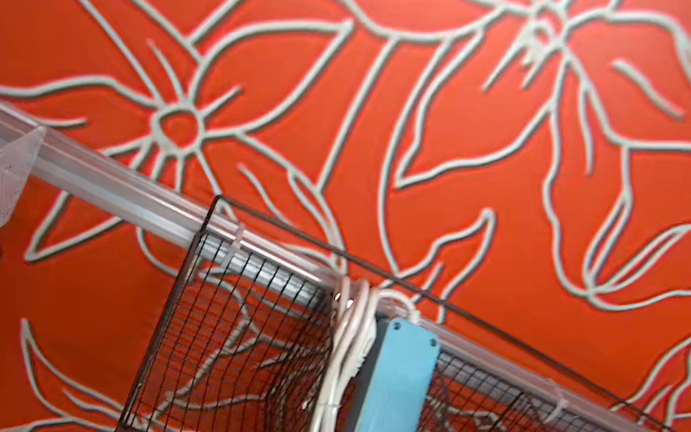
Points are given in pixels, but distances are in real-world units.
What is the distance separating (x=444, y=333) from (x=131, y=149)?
0.329m

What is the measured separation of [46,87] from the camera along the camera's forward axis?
1.362ft

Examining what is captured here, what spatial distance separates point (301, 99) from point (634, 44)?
26.9 cm

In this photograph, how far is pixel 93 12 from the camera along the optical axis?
0.401 metres

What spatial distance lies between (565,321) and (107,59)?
473 millimetres

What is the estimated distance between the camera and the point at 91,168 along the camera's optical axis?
1.396ft

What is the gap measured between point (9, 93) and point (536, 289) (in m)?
0.491

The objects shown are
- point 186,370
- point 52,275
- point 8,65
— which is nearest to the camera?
point 8,65

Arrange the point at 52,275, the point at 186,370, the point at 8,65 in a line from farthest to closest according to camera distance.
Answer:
the point at 186,370, the point at 52,275, the point at 8,65

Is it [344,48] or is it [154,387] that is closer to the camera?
[344,48]

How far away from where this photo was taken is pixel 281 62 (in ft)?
1.398

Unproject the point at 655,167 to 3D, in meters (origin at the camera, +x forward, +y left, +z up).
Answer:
(0.479, -0.269, 0.038)

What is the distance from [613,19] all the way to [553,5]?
0.050 m

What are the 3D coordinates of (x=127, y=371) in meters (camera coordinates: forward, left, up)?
(0.517, 0.222, -0.148)

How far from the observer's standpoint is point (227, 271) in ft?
1.550

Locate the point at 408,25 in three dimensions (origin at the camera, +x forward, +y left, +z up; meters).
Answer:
(0.424, -0.048, 0.139)

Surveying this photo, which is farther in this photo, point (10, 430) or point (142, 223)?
point (10, 430)

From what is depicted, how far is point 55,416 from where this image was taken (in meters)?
0.527

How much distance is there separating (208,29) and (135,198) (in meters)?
0.144

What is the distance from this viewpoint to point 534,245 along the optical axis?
49.8 centimetres

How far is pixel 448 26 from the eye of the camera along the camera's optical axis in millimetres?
427

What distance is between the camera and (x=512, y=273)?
1.665 feet

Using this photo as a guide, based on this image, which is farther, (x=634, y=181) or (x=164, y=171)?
(x=634, y=181)
